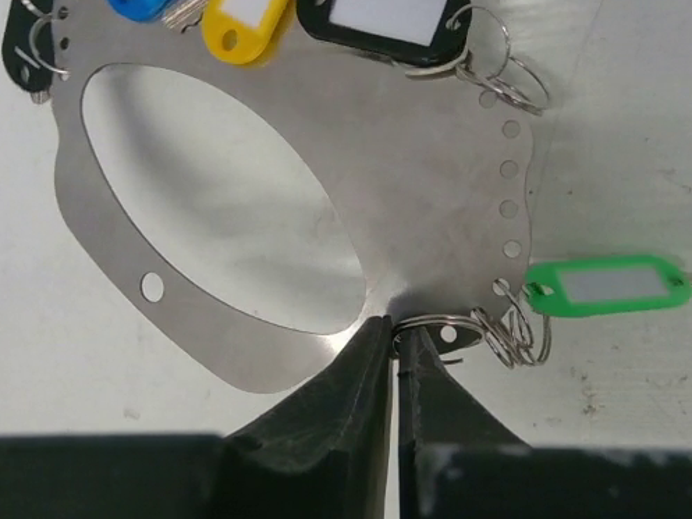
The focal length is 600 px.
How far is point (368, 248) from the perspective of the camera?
0.537 ft

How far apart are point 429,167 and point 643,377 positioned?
0.101m

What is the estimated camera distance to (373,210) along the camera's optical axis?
16.2cm

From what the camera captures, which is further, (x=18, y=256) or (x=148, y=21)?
(x=18, y=256)

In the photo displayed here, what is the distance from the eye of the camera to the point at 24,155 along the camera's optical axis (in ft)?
0.811

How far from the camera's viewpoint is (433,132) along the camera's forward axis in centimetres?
15.3

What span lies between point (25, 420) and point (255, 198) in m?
0.187

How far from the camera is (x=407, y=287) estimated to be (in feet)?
0.527

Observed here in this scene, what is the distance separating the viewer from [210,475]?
37mm

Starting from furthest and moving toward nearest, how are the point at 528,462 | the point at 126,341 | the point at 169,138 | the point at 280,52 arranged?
the point at 126,341, the point at 169,138, the point at 280,52, the point at 528,462

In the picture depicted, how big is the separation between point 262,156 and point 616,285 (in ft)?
0.395

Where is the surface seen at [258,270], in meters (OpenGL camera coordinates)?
(-0.031, -0.004, -0.226)

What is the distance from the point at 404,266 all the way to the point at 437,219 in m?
0.016

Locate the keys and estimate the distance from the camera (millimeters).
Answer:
(384, 14), 149 millimeters

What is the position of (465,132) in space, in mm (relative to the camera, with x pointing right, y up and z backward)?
(31, 32, -151)

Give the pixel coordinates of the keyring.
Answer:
(429, 198)

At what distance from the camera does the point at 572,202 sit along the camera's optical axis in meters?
0.173

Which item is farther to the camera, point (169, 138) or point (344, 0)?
point (169, 138)

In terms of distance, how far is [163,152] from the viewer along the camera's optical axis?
0.222 m
